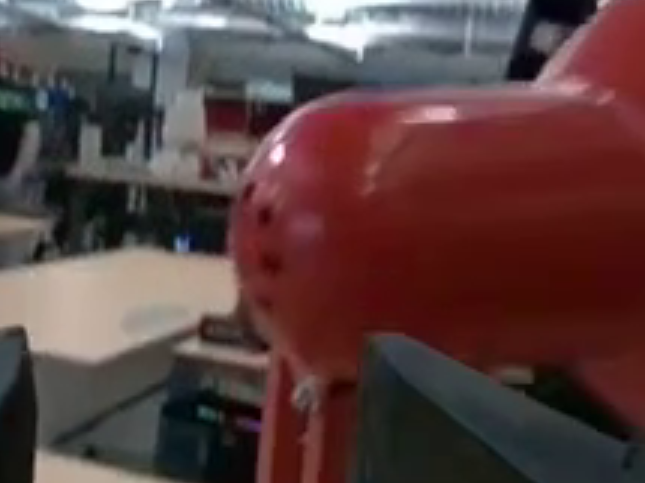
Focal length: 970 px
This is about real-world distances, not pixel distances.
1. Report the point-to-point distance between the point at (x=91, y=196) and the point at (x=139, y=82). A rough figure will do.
0.7 meters
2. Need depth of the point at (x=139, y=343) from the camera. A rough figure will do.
2.2 meters
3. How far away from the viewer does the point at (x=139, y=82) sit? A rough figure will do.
5.3 meters
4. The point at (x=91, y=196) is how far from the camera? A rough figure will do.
5.0 meters
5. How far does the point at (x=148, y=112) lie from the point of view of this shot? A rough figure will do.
5.3 meters
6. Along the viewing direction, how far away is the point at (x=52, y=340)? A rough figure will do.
2.1 meters
